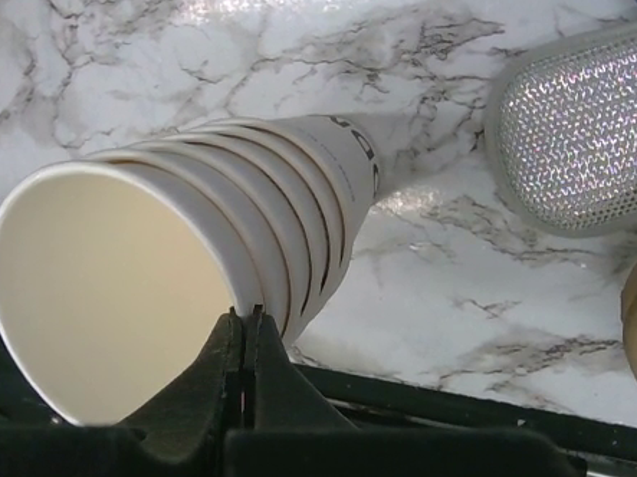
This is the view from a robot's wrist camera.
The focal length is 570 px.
[request] What's the depth of the point at (596, 265) in this frame (cm)? Leave out the unit.
[reply] 29.6
[request] Which is the more distant of the point at (266, 361) and the point at (294, 181)?
[reply] point at (294, 181)
[request] Tell me how far into the scene the point at (406, 378) sits, measured from the camera. (Unit: cm) Leave out the unit.
[reply] 36.0
[request] Work out how far the point at (365, 53) is from the camera's viewpoint. (Unit: cm) Leave out the unit.
[reply] 30.3
[request] What's the depth to the point at (137, 36) (cm)? Leave out the unit.
[reply] 35.0
[request] Camera distance of the point at (322, 365) (cm)? Leave out the unit.
[reply] 38.1
